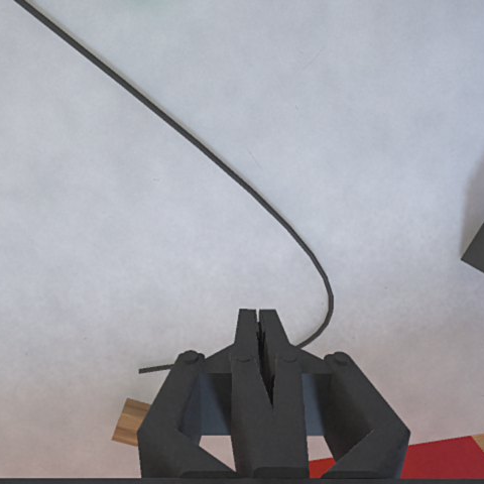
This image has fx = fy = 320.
Looking down the gripper's axis, the fingertips are behind the block located at (130, 421) by 6 inches.
Seen from the camera, the spot at pixel (150, 34) lies at a depth of 9 inches.
With the gripper as reference, the block located at (130, 421) sits to the left.
Along where the gripper points, the separation between its tips and the spot at pixel (392, 246) is 7 inches.
